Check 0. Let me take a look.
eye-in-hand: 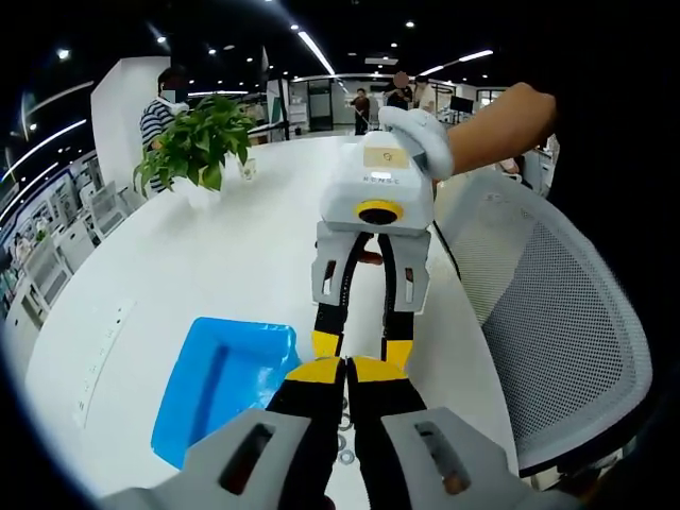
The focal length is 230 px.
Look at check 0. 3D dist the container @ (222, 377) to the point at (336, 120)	6.393 metres.
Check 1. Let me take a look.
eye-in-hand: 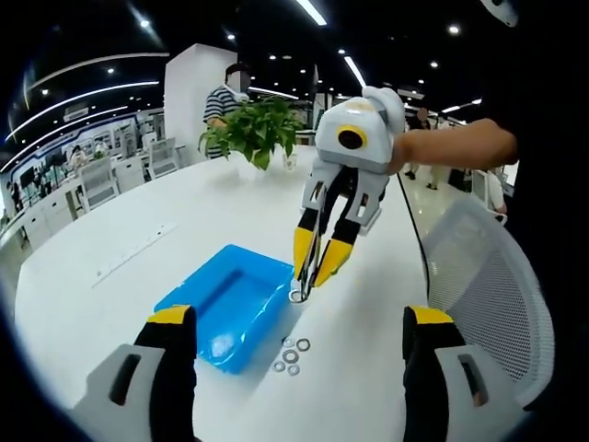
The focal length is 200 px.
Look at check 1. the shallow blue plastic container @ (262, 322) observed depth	0.203 metres.
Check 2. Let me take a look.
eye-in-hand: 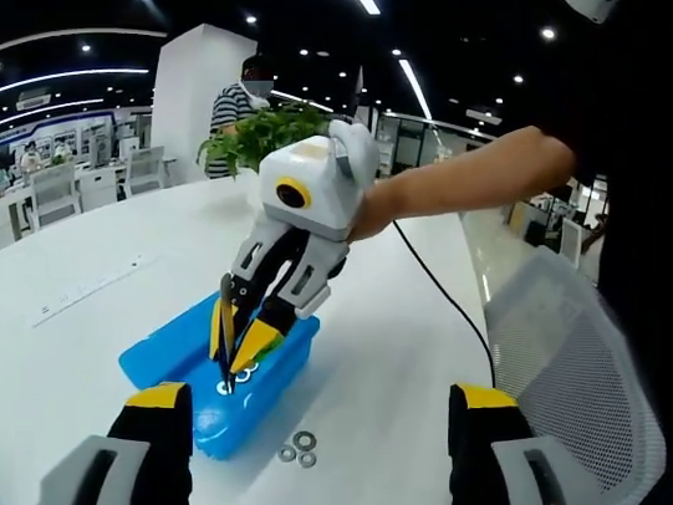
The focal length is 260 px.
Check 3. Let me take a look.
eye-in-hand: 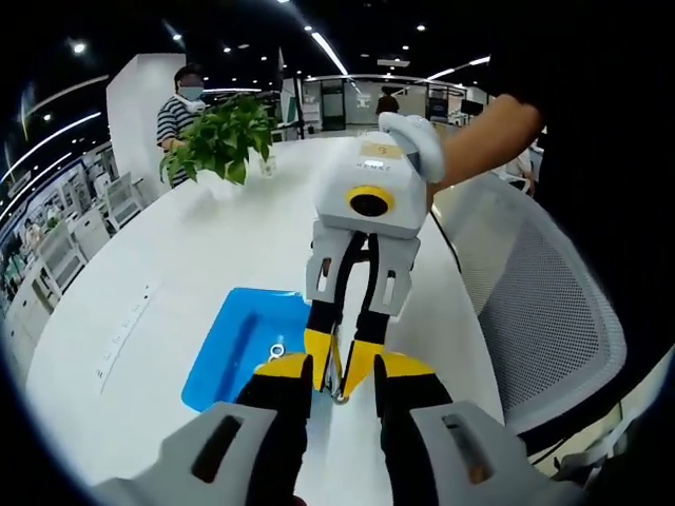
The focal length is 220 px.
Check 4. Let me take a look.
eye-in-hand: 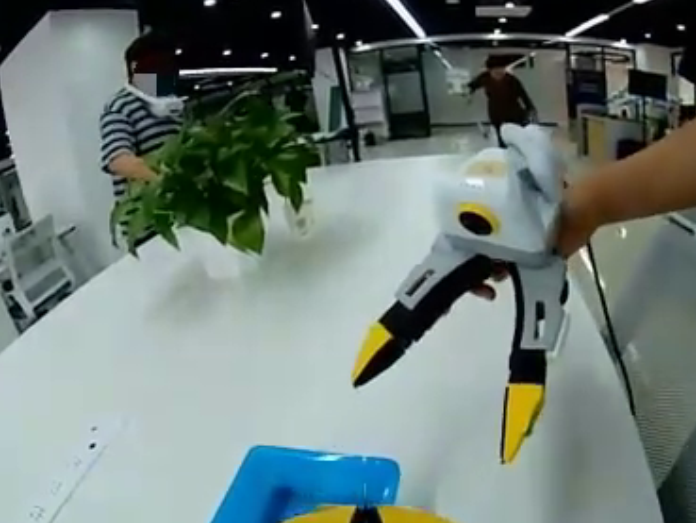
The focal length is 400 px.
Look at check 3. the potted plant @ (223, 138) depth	0.480 metres.
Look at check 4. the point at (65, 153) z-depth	2.463 metres.
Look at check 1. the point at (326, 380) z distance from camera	0.164 metres.
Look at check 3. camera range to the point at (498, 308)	0.282 metres.
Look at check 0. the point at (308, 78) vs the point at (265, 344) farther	The point at (308, 78).
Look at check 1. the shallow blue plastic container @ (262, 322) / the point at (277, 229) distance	0.263 metres.
